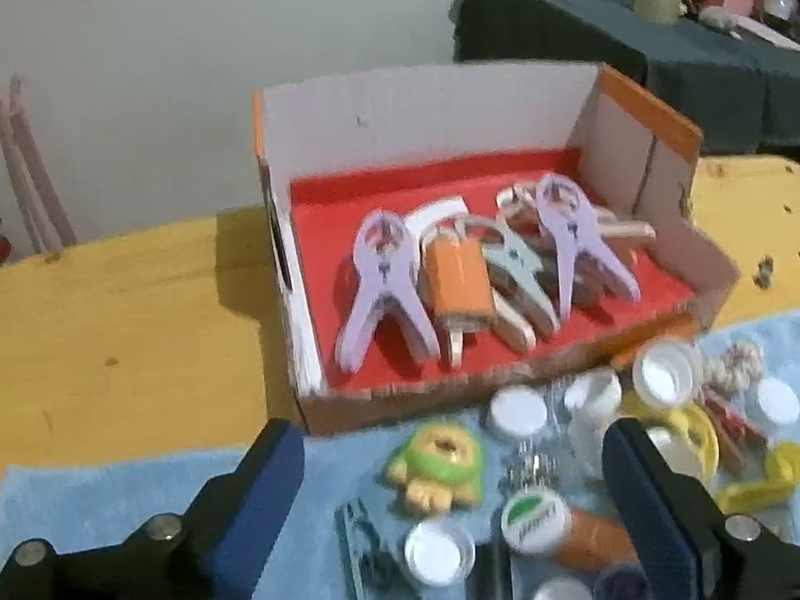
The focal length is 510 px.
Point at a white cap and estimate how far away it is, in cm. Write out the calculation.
Location: (517, 412)
Endpoints: (489, 412), (548, 412)
Span in the image = 548 - 489 = 59 px
Real span ≈ 3.1 cm
Distance from the camera = focal length * real span / span in the image = 510 * 3.1 / 59 = 26.8 cm
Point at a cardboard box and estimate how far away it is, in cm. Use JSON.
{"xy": [632, 149], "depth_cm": 37.4}
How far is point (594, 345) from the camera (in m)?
0.258
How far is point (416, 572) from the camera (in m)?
0.198
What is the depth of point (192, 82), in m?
1.016
